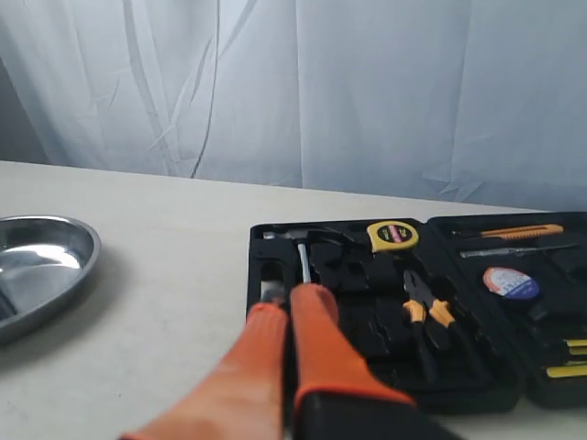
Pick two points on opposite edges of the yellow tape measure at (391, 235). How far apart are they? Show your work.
Actual span ≈ 5.7 cm
Endpoints: (369, 237), (417, 233)
Span in the image = √((417 − 369)² + (237 − 233)²) = 48 px
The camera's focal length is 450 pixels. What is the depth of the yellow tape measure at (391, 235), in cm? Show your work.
Distance = focal length × actual span / span in the image = 450 × 5.7 / 48 = 53.4 cm
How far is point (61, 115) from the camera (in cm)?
90.8
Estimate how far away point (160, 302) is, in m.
0.472
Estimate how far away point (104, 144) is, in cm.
90.4
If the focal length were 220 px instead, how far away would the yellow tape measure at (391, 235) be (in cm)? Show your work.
Distance = focal length × actual span / span in the image = 220 × 5.7 / 48 = 26.1 cm
